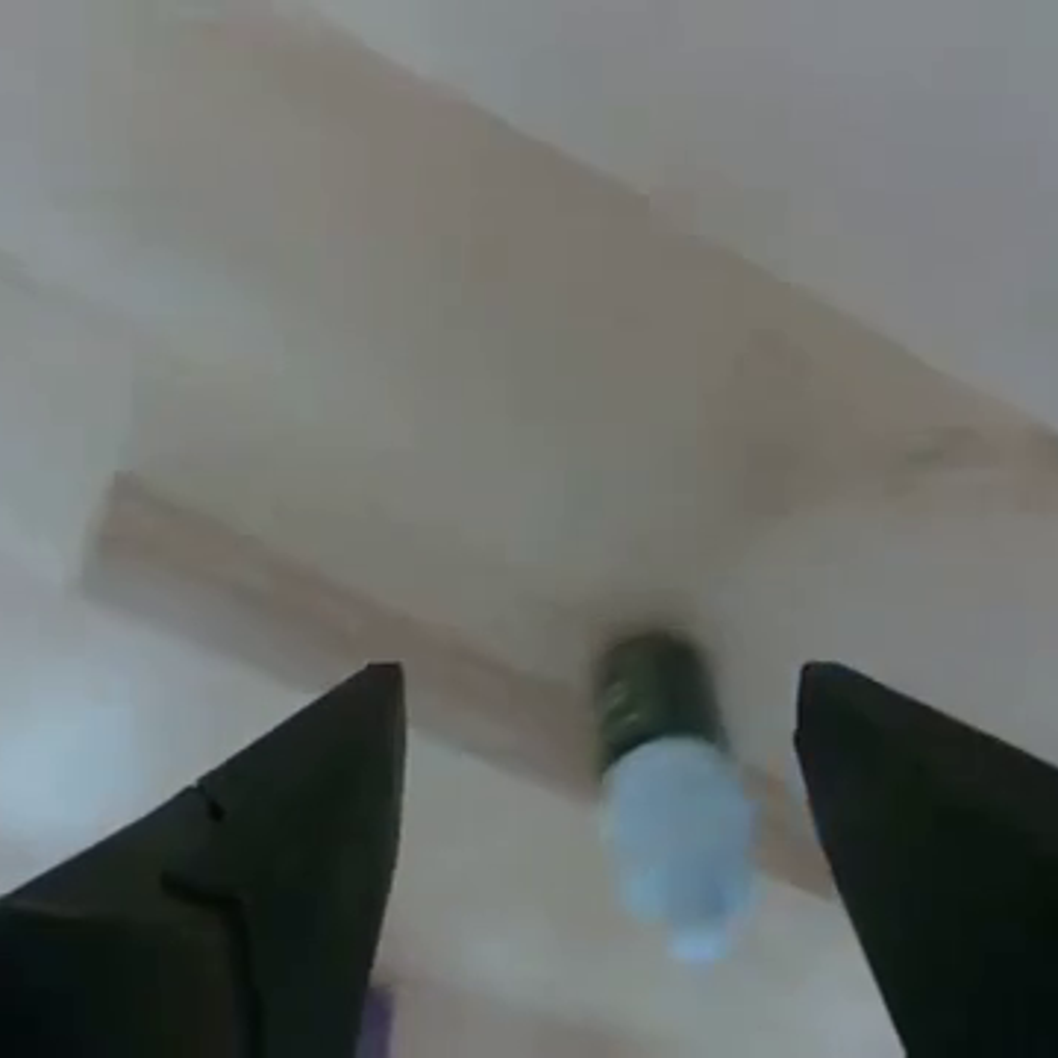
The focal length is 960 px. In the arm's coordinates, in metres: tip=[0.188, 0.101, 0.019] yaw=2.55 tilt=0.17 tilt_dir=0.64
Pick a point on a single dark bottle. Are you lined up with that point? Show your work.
Single dark bottle: at (662, 771)
Spot straight below the gripper: (598, 556)
Error right in the picture ~ 0.008 m
Error up in the picture ~ -0.013 m
Picture right, in the arm's axes = (cos(yaw), sin(yaw)) = (cos(2.55), sin(2.55)) = (-0.830, 0.558)
Picture up, in the arm's axes = (-sin(yaw), cos(yaw)) = (-0.558, -0.830)
Move = error right * picture right + error up * picture up = 0.008 * (-0.830, 0.558) + (-0.013) * (-0.558, -0.830) = (0.001, 0.015) m
New position = tip + move = (0.188, 0.101) + (0.001, 0.015) = (0.189, 0.116) m
Distance to move = sqrt(0.001**2 + 0.015**2) = 0.015 m
Lined up (within 0.02 m)? 0.015 < 0.02, so yes
